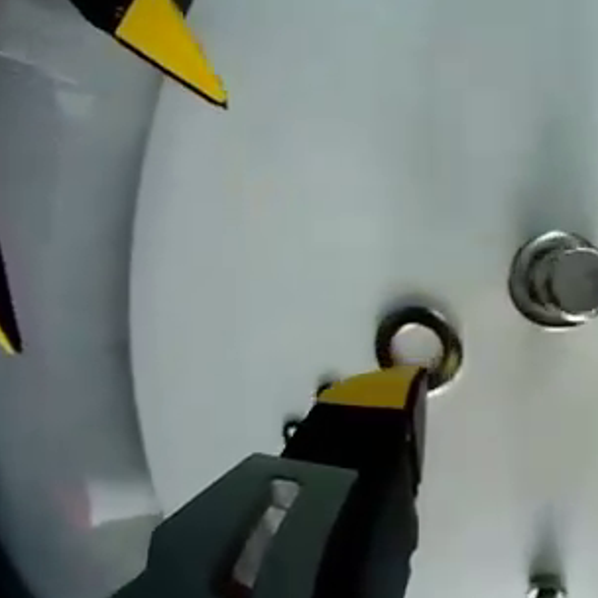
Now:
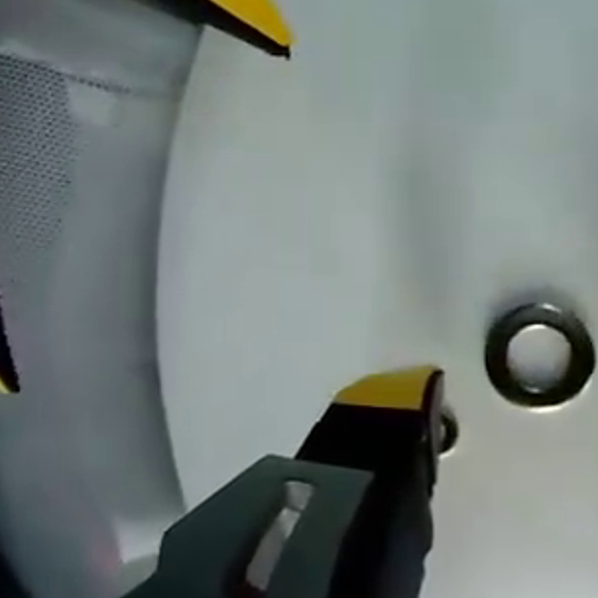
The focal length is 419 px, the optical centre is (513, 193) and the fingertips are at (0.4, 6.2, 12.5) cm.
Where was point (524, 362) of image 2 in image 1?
[406, 353]
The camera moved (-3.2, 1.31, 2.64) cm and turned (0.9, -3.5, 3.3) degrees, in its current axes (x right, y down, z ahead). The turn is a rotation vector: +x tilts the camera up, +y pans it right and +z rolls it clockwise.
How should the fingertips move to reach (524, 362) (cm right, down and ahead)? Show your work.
Match in image 1: (406, 353)
Lens distortion: too large to triangulate
Depth by eye ≈ 12.6 cm
Right of the camera ≈ 0.3 cm
Down from the camera ≈ 5.4 cm
From the fingertips = (right, down, depth) - fingertips = (0.3, 5.4, 12.6) - (0.4, 6.2, 12.5) = (-0.1, -0.8, 0.1) cm
If I closed now, would that point be between the fingertips? yes
